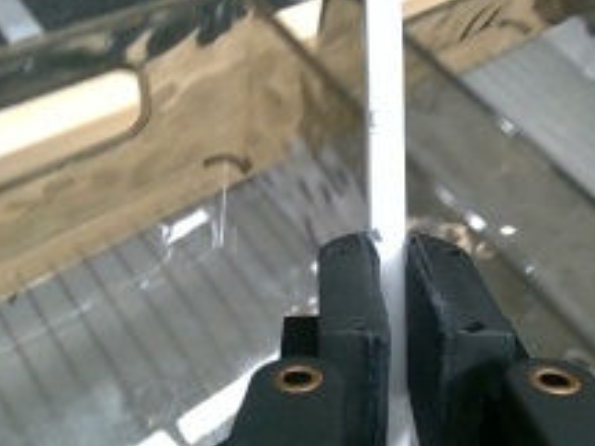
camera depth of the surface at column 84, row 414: 181mm
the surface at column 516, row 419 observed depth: 65mm
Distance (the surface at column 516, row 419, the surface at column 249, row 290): 150mm
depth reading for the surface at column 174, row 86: 198mm
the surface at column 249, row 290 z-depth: 209mm
